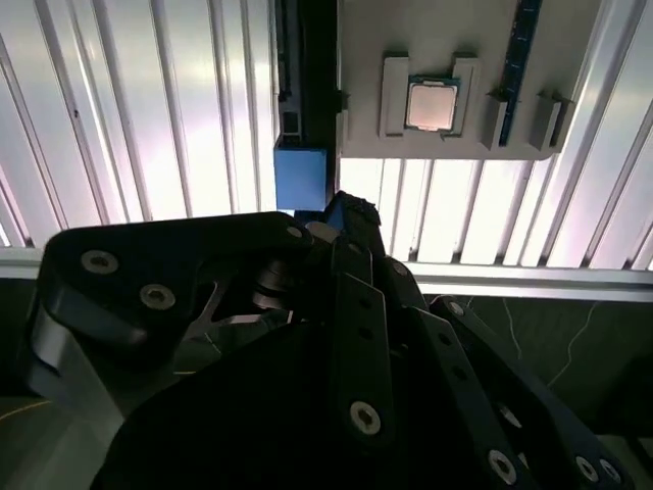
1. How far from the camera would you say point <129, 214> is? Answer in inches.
14.2in.
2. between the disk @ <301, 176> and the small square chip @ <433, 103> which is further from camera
The small square chip.
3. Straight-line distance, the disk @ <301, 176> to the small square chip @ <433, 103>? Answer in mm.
163mm.
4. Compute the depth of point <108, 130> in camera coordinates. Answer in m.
0.321m.
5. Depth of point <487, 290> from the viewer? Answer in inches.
15.3in.
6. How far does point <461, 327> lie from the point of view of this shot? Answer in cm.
11.1cm.
